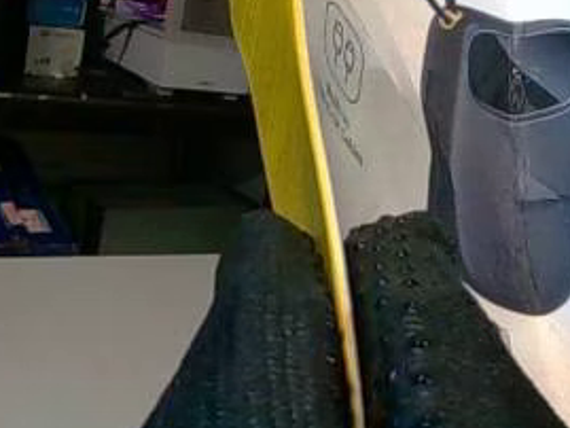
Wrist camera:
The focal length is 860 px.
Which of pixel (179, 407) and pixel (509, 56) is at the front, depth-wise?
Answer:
pixel (179, 407)
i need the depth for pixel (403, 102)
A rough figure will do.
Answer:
approx. 13 cm
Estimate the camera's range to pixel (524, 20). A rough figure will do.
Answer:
approx. 15 cm
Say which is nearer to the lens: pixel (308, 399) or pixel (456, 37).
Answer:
pixel (308, 399)
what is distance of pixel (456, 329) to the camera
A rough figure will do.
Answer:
approx. 7 cm
